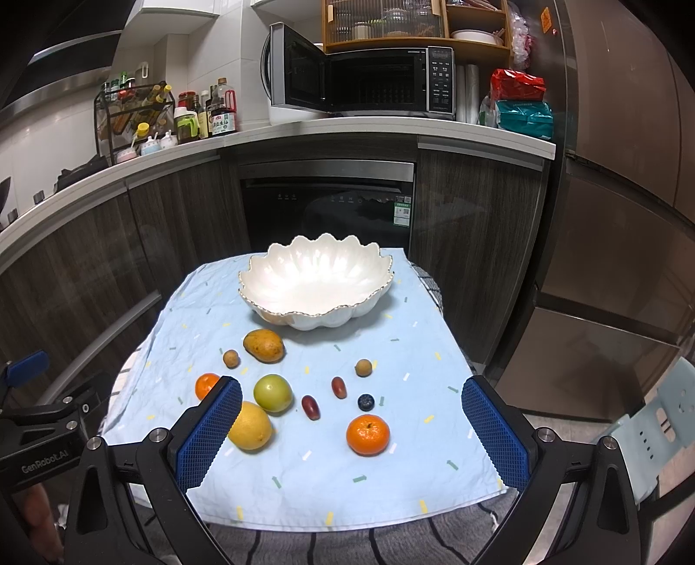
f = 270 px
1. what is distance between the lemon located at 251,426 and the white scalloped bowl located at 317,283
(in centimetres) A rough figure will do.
Just about 35 centimetres.
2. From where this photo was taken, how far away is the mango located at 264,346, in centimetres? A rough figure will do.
I'd estimate 37 centimetres.
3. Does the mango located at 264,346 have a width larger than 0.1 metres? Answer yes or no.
no
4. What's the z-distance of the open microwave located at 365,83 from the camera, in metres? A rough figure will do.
It's roughly 0.69 metres from the lens.
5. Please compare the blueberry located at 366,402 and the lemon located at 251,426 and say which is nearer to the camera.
Pretty sure it's the lemon.
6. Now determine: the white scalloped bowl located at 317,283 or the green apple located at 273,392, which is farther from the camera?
Farther: the white scalloped bowl
